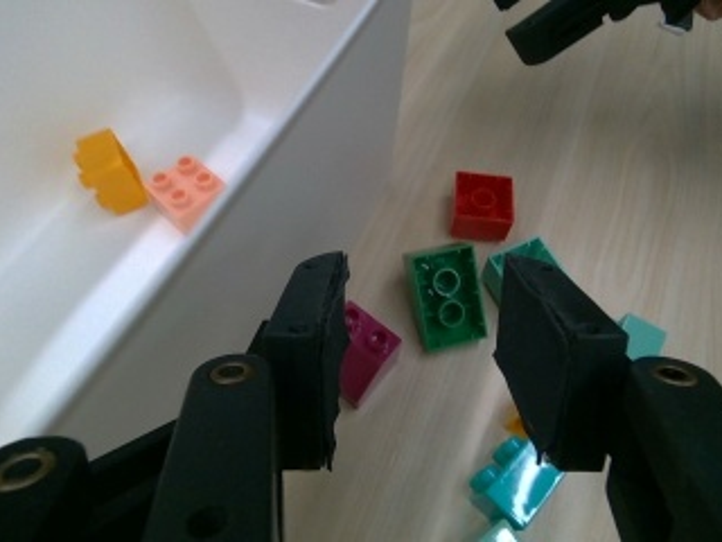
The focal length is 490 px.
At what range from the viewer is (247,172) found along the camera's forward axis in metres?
0.111

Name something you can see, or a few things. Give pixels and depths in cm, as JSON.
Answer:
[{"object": "green brick", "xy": [447, 296], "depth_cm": 24.5}, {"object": "red brick", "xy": [483, 204], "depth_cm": 27.4}, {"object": "bin", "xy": [278, 213], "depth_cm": 14.0}, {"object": "orange brick", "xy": [111, 170], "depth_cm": 25.7}, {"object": "pink brick", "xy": [186, 190], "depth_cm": 26.1}, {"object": "magenta brick", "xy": [366, 351], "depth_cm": 21.6}]

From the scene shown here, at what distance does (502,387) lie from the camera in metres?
0.237

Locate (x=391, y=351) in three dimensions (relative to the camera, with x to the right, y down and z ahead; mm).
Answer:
(14, 35, 216)

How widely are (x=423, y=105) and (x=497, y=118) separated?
5.1cm

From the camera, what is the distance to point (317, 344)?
0.076 metres

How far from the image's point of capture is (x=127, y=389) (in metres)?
0.103

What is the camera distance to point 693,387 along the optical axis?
0.064 metres

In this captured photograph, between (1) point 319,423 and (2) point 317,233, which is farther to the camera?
(2) point 317,233

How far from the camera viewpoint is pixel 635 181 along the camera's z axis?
300 mm

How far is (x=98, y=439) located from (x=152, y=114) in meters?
0.260

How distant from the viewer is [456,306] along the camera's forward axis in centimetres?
24.2

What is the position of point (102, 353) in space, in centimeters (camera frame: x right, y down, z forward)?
(-4.6, 1.5, 9.0)

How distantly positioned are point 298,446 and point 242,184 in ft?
0.195

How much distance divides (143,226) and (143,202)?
14mm

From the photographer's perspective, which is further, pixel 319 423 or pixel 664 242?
pixel 664 242

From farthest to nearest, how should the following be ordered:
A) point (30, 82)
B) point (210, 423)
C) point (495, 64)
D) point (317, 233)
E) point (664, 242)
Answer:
1. point (495, 64)
2. point (664, 242)
3. point (30, 82)
4. point (317, 233)
5. point (210, 423)

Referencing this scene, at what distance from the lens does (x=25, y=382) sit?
0.768ft
